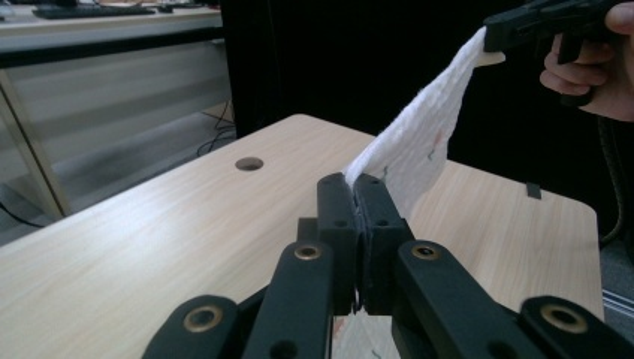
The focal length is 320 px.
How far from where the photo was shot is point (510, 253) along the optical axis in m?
0.417

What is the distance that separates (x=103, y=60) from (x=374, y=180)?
1549 millimetres

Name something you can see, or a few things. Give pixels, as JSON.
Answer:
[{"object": "cloth", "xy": [417, 141]}]

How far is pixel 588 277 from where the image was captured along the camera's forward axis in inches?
15.29

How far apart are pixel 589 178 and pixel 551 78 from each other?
2.815 ft

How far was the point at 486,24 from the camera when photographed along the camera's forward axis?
24.5 centimetres

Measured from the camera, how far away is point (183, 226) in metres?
0.429

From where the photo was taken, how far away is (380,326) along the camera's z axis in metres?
0.319

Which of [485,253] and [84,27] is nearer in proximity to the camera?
[485,253]

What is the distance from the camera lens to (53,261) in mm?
370

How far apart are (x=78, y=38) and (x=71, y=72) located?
0.454 ft

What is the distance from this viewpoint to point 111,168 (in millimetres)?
1687

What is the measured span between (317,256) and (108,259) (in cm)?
39.7

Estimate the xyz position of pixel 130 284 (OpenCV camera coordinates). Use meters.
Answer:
(-0.200, 0.115, 0.347)

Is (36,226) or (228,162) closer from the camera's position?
(228,162)

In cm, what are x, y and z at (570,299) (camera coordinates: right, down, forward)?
(28.6, 13.6, 36.0)

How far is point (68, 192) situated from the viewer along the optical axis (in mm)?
1487

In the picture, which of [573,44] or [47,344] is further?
[47,344]
